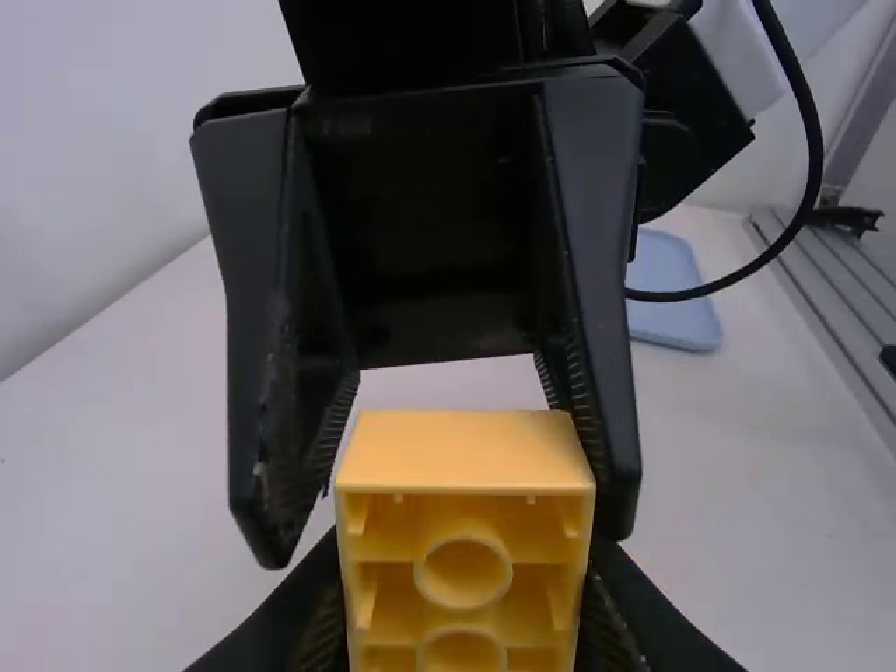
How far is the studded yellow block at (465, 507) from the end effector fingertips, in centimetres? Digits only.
2.8

